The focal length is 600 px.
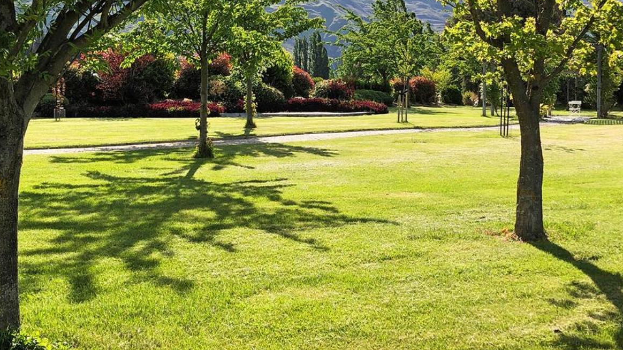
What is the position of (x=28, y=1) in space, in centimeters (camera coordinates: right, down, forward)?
(-250, -153, 520)

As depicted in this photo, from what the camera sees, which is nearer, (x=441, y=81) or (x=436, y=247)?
(x=436, y=247)

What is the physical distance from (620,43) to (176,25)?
43.6 feet

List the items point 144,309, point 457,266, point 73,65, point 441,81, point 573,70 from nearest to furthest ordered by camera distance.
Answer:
1. point 144,309
2. point 457,266
3. point 573,70
4. point 73,65
5. point 441,81

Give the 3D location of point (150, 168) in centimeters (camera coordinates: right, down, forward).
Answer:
(-426, -19, 1589)

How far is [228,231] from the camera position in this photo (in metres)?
9.18

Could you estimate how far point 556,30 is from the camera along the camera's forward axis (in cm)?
965

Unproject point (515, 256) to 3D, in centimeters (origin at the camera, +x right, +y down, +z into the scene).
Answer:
(270, 106, 802)

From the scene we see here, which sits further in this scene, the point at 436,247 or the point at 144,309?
the point at 436,247

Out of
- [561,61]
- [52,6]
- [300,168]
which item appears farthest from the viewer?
[300,168]

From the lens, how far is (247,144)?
22281 millimetres

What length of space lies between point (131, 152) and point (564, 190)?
12.9 metres

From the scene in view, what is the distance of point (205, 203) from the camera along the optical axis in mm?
11335

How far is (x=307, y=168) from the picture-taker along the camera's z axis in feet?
53.9

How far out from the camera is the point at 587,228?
9.63 meters

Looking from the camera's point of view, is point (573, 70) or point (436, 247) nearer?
point (436, 247)

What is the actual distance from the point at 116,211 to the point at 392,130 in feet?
66.1

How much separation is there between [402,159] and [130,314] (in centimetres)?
1363

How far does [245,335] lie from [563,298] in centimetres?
347

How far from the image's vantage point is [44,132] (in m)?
24.6

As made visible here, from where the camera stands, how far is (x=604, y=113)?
4467cm

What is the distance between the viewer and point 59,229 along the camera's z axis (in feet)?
29.6

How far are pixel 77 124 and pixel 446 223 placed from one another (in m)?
24.0
